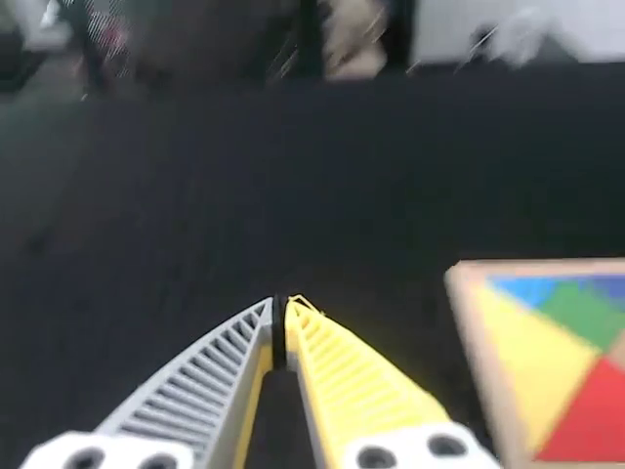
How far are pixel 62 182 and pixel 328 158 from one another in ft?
0.674

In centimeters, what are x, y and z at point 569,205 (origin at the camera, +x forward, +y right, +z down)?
(29.5, 17.7, -1.5)

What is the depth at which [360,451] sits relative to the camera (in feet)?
0.238

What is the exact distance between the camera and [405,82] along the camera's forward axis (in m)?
0.404

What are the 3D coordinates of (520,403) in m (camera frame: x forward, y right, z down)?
(0.211, 0.104, 0.082)

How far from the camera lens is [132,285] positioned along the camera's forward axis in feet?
0.899

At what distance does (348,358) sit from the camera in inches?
3.95

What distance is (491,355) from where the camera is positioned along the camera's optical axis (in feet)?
0.746

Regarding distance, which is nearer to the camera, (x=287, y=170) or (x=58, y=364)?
(x=58, y=364)

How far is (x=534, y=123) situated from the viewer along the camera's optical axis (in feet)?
1.160

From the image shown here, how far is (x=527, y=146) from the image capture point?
33.7cm

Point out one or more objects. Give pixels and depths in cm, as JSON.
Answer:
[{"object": "tray", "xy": [468, 313], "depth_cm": 24.7}]

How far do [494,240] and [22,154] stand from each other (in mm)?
369

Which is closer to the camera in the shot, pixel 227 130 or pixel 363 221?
pixel 363 221

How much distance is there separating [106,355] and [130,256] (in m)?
0.068

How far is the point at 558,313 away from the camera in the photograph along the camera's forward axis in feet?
0.796

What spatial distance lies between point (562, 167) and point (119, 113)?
0.364m
